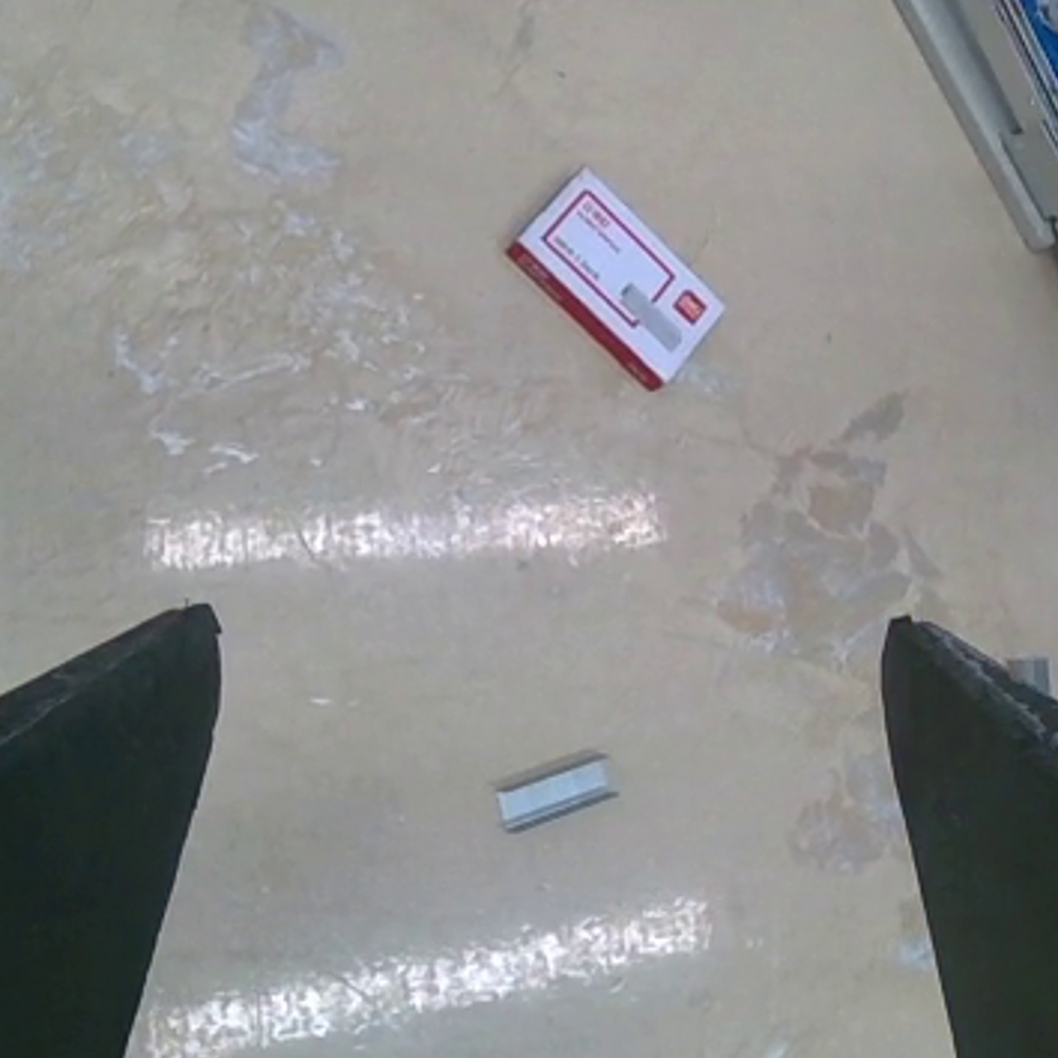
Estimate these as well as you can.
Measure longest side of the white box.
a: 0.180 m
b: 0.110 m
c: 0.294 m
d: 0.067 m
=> d
